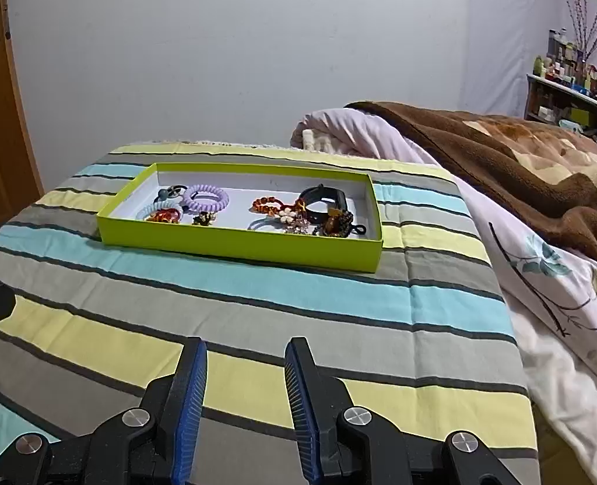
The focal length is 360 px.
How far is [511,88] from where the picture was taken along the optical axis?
183.9 cm

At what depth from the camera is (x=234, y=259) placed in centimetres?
32.6

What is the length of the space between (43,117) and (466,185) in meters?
1.452

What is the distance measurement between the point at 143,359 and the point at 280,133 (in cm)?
140.1

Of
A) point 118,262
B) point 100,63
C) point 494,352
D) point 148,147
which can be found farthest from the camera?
point 100,63

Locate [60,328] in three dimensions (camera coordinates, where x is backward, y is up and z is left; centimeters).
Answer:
(-23.5, -6.9, 18.8)

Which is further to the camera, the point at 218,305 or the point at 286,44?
the point at 286,44

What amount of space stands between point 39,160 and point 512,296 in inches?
63.66

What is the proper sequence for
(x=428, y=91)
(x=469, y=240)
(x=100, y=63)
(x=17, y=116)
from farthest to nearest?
(x=428, y=91), (x=100, y=63), (x=17, y=116), (x=469, y=240)

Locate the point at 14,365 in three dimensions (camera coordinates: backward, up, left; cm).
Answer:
(-19.5, -9.2, 21.0)

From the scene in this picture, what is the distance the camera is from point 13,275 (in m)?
0.280

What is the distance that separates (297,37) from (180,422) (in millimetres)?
1518

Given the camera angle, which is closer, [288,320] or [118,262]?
[288,320]

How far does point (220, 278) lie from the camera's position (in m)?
0.303

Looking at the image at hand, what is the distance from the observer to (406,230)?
378mm

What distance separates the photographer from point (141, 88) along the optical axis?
1.204m

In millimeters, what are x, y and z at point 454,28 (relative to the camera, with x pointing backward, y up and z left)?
(-1506, 1103, -856)

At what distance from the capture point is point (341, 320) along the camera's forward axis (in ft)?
0.887

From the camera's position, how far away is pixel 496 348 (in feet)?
0.803

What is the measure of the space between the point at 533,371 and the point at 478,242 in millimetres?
196

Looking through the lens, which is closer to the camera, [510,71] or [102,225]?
[102,225]

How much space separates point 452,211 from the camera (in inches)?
16.77

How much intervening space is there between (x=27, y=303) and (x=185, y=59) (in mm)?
1238
